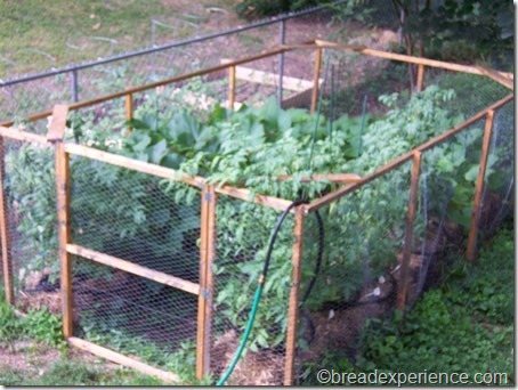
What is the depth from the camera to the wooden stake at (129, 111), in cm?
690.6
